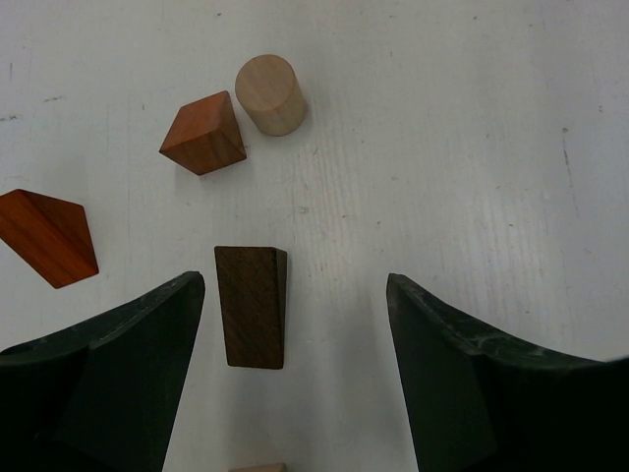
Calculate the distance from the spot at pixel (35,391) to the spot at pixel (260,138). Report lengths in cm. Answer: Around 16.9 centimetres.
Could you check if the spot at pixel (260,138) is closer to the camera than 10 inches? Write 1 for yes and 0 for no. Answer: 1
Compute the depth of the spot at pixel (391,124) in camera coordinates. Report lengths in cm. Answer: Around 19.8 centimetres.
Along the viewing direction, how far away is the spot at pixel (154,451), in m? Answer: Around 0.106 metres.
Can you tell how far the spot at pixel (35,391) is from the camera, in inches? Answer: Around 2.4 inches.
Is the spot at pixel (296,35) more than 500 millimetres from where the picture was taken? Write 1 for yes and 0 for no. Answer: 0
